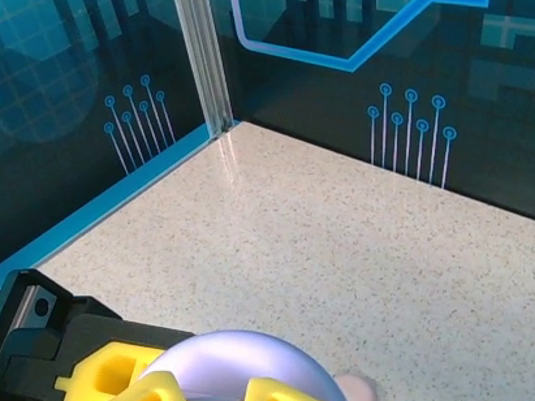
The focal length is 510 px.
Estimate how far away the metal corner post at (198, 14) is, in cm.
86.1
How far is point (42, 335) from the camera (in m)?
0.14
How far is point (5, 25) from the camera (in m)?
0.66
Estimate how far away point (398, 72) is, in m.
0.65
